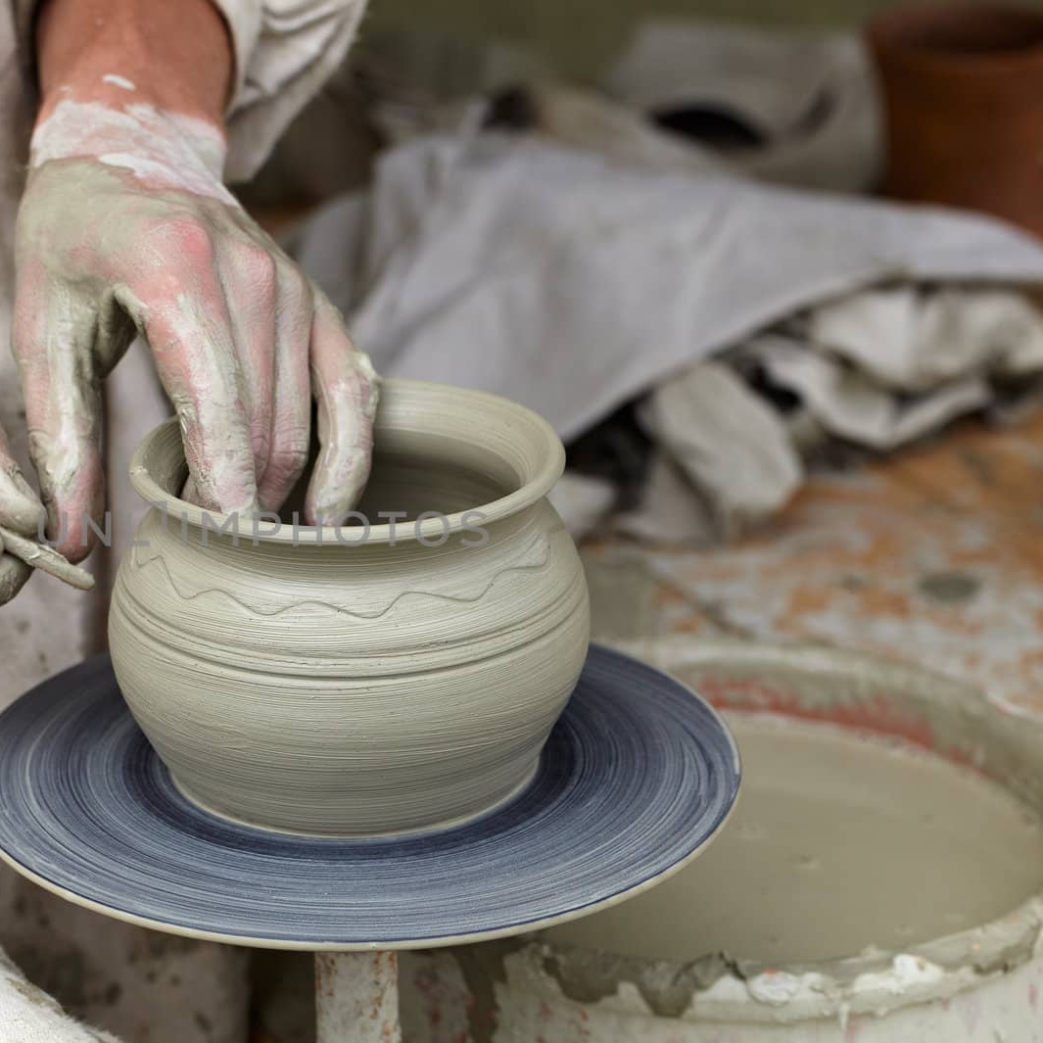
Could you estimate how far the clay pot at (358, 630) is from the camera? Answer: 85.5 cm
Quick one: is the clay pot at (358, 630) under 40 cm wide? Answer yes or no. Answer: yes
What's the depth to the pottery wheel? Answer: 85.5 cm
